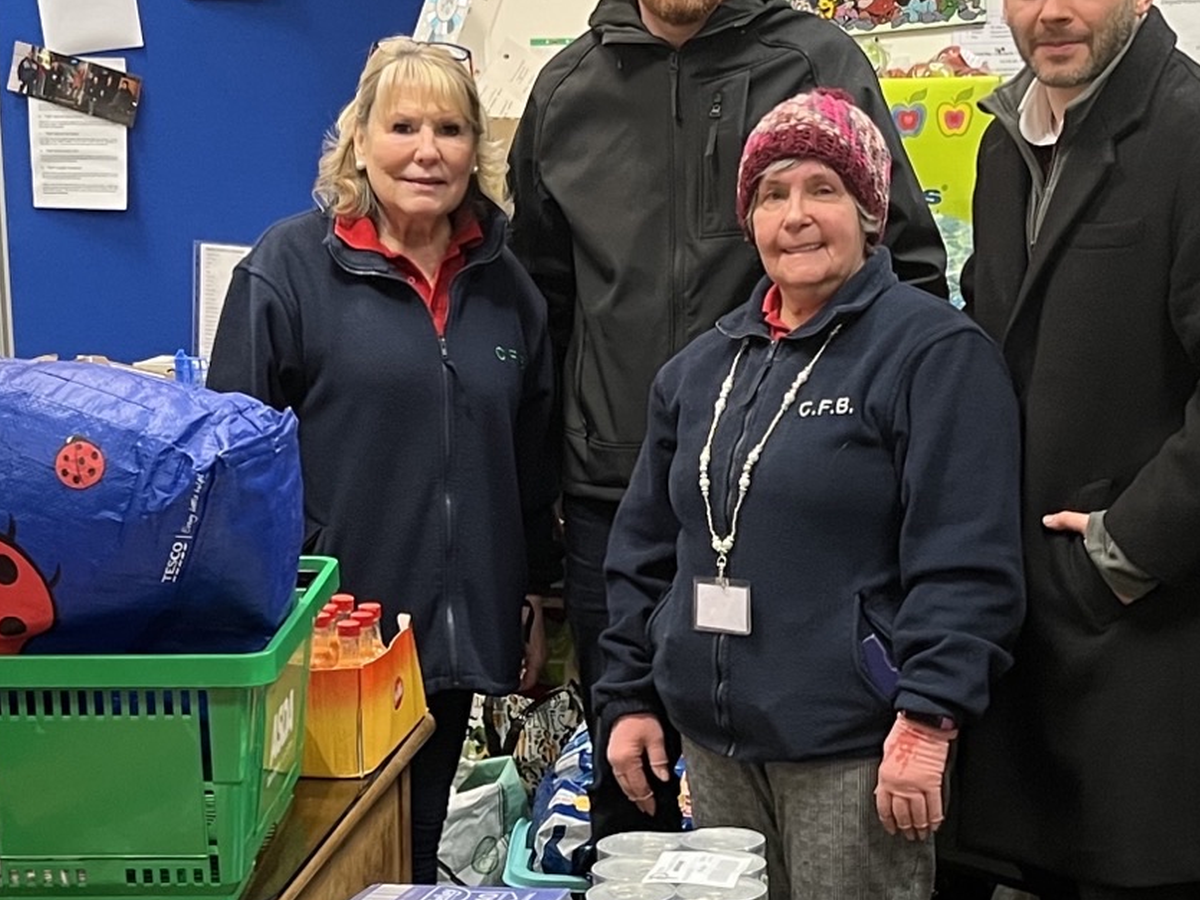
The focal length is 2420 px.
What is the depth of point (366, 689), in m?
2.797
